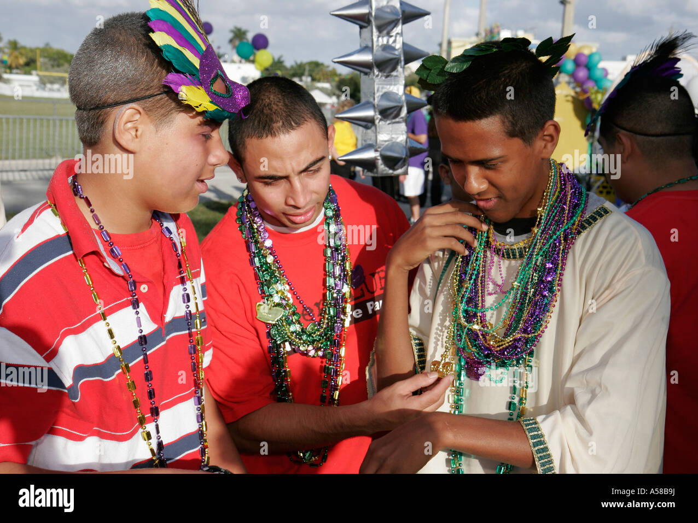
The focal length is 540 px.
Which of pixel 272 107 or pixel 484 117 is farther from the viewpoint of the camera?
pixel 272 107

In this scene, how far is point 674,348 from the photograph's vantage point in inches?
96.9

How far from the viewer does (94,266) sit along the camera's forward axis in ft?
5.92

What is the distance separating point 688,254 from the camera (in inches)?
102

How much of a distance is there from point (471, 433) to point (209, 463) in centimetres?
109

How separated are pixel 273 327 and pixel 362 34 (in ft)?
5.08

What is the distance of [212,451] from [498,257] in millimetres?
1417

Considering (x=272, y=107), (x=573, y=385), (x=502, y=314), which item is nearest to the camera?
(x=573, y=385)

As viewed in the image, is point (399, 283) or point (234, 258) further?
point (234, 258)

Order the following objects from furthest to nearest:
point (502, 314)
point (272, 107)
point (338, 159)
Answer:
point (338, 159), point (272, 107), point (502, 314)

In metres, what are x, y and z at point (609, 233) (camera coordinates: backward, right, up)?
(-1.89, 0.91, 0.10)

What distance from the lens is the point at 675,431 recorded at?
2.48 metres

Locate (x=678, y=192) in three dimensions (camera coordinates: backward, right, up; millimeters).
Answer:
(-2845, 1722, 361)

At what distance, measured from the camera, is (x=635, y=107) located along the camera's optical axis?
3130mm

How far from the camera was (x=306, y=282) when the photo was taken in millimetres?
2710

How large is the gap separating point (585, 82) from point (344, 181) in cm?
915

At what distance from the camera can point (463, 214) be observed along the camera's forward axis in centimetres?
212

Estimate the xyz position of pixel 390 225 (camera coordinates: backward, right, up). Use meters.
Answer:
(-2.94, 0.22, 0.20)

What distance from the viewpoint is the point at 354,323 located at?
272cm

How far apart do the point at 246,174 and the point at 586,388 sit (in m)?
1.74

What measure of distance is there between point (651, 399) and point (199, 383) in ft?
5.27

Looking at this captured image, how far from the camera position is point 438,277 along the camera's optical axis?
91.7 inches
